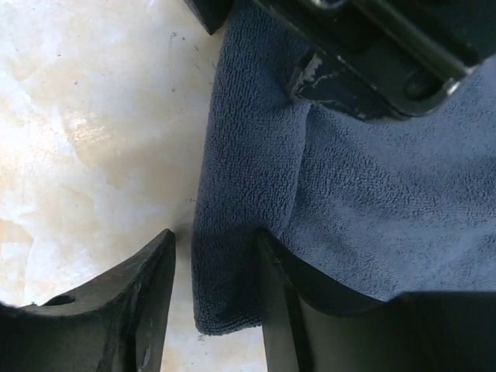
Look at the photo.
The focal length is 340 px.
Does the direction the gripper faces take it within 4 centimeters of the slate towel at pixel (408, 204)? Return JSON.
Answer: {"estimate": false}
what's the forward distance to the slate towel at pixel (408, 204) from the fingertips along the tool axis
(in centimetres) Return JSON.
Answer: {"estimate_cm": 1.6}
